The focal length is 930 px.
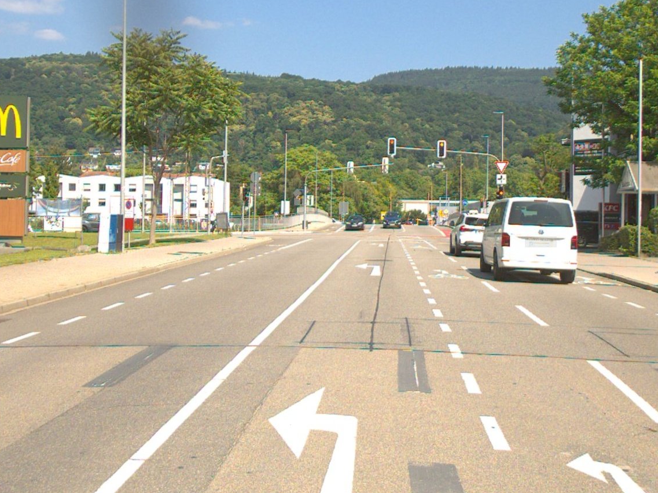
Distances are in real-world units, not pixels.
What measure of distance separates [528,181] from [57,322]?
5353cm

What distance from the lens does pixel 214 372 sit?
8870 mm

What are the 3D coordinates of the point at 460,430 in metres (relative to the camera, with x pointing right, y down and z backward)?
(0.94, 1.26, -6.76)

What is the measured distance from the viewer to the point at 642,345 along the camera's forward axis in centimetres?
1147

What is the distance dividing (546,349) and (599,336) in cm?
158

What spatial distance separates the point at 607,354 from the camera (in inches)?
428

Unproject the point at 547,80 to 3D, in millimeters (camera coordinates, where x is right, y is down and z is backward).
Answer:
(9355, -6794, -39923)

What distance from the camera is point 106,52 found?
3816 centimetres

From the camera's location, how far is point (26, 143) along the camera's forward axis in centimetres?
2874

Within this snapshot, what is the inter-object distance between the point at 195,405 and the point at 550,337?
5.89m

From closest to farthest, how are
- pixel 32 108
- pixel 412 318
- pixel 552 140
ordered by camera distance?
1. pixel 412 318
2. pixel 32 108
3. pixel 552 140

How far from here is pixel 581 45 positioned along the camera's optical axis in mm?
39453

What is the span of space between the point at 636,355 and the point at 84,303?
9.41 metres

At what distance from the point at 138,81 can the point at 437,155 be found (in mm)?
25862

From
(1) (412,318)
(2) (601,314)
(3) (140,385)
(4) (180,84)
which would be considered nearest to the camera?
(3) (140,385)

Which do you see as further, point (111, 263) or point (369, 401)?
point (111, 263)

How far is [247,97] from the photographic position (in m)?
39.7

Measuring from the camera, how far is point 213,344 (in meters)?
10.8

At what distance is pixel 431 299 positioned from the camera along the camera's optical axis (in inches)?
654

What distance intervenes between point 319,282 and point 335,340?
368 inches

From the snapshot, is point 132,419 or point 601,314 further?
point 601,314

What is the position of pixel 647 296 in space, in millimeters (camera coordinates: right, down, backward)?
(6661, 1001, -19714)
